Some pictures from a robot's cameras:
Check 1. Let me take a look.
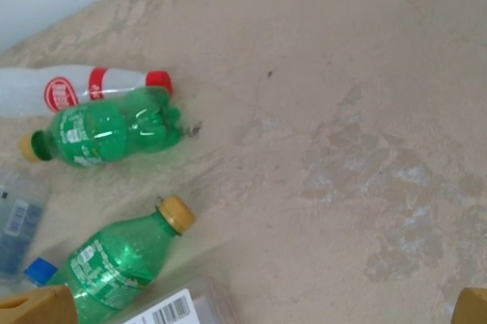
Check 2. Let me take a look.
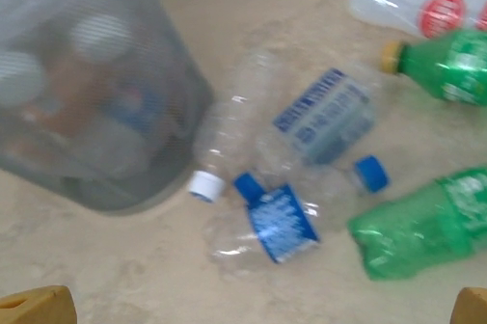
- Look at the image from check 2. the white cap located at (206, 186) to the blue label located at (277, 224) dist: 3.6 in
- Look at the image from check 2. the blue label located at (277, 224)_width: 1.6 in
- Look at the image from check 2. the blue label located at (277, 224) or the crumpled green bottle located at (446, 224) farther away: the blue label
